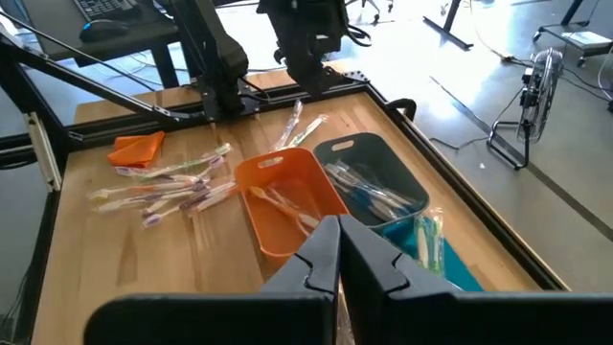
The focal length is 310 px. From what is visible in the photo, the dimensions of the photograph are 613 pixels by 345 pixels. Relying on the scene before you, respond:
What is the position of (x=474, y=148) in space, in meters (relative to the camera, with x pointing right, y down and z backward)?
(1.030, -0.156, -1.969)

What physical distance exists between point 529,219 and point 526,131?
1.671 ft

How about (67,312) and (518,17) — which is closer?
(67,312)

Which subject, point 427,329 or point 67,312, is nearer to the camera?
point 427,329

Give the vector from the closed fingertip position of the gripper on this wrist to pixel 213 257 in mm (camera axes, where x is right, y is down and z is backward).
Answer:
(-174, 120, -400)

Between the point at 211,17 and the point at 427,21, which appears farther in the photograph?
the point at 427,21

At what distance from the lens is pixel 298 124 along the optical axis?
0.749 m

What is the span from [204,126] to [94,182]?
0.821ft

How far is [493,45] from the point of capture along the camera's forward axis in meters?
2.947

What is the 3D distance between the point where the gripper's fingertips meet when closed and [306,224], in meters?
0.420

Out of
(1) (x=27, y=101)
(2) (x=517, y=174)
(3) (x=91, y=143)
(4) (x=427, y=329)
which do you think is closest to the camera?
(4) (x=427, y=329)

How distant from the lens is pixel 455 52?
2900mm

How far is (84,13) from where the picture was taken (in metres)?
0.940

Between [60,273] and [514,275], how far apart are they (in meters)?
0.723

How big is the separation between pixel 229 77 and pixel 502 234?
0.615 metres

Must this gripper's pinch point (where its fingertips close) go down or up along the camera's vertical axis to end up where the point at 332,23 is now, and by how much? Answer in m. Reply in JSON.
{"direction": "up", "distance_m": 0.245}

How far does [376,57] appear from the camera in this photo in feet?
9.179

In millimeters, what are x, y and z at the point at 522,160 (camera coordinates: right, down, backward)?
(1272, -73, -1870)

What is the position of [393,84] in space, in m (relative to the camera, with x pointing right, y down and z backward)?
(0.644, -0.702, -2.483)

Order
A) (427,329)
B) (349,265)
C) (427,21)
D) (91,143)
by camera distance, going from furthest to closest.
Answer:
(427,21) → (91,143) → (349,265) → (427,329)

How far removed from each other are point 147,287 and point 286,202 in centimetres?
25.5

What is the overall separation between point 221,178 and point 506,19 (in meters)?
3.960

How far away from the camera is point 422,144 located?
69.4 centimetres

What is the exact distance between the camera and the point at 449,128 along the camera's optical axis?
209.9cm

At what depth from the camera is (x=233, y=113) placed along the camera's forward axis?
2.445 ft

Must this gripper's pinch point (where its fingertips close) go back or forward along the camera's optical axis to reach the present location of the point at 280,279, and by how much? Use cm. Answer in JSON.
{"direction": "back", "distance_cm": 4.6}

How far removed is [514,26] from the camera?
10.683 feet
